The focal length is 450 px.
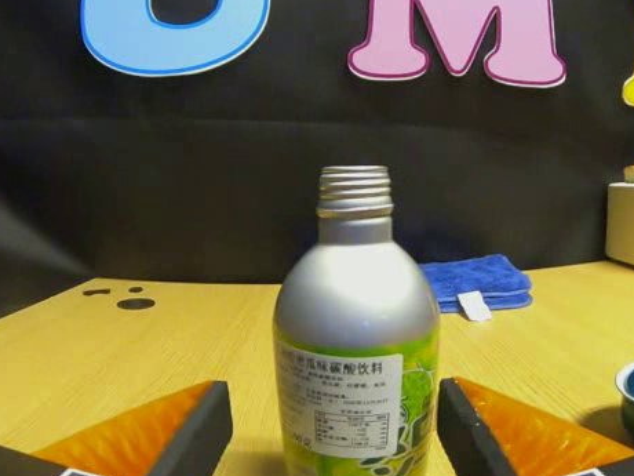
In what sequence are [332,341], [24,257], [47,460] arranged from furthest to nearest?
[24,257]
[332,341]
[47,460]

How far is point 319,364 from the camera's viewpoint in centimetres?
14.5

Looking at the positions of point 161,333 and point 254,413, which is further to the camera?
point 161,333

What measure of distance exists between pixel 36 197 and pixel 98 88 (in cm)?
22.5

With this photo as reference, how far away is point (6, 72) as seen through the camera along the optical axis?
52.5 cm

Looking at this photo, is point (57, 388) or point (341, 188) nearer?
point (341, 188)

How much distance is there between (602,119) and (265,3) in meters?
0.592

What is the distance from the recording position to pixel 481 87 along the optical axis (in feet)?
1.922

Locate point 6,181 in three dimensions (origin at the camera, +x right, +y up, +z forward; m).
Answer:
(-0.509, 0.085, 0.586)

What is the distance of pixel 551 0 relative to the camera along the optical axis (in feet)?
1.772

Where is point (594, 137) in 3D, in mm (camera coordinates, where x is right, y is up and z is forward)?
(474, 181, 626)

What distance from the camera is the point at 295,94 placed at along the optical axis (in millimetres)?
578

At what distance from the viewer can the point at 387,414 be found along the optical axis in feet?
0.466

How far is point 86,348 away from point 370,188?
418mm

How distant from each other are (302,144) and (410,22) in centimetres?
25.4

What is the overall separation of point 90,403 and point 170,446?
0.255 meters

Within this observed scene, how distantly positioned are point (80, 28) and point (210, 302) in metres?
0.498

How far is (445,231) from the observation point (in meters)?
0.659

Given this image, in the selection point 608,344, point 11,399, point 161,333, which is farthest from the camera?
point 161,333

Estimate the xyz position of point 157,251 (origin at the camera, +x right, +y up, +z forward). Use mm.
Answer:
(-249, -29, 659)

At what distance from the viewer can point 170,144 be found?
596mm

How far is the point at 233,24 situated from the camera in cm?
53.0

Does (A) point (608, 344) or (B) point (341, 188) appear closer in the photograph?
(B) point (341, 188)
